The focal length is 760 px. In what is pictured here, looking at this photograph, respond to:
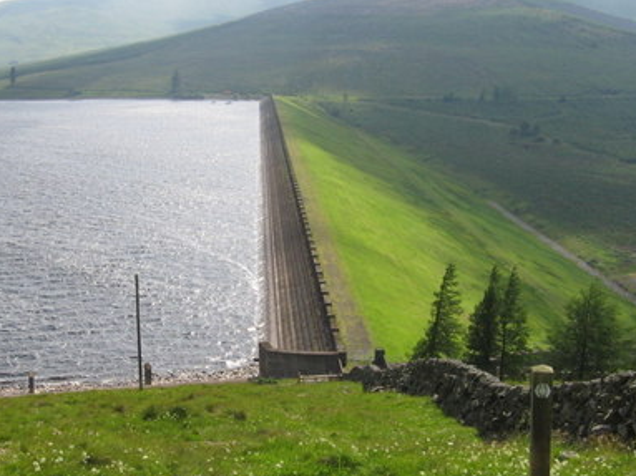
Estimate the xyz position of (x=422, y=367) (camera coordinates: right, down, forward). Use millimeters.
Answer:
(4571, 5706, 33604)

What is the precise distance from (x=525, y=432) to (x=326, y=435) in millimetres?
5494

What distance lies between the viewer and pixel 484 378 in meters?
25.8

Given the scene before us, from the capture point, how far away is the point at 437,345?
61.2m

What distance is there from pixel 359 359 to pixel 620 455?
43.2 meters

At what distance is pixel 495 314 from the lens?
62.1 metres

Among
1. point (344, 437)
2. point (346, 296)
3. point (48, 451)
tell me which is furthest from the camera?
point (346, 296)

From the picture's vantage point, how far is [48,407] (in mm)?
33729

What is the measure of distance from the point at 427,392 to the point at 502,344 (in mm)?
33106

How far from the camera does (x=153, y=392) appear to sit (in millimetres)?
44247

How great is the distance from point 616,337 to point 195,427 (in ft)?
163

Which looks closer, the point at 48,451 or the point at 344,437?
the point at 48,451

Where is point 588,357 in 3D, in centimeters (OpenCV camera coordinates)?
(2194, 977, 6289)

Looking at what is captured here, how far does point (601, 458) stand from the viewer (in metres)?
15.9

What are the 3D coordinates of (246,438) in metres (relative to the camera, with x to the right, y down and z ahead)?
(-1.97, 5.55, 20.83)

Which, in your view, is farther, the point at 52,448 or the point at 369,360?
the point at 369,360

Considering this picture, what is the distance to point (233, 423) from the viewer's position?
2384 centimetres

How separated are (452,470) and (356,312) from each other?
53.1 metres

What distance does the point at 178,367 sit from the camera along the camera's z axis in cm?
6662

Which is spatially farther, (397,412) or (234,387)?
(234,387)

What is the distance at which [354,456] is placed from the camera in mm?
16874

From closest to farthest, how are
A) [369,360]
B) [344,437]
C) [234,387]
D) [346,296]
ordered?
[344,437] → [234,387] → [369,360] → [346,296]

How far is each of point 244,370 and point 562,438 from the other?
4837 cm
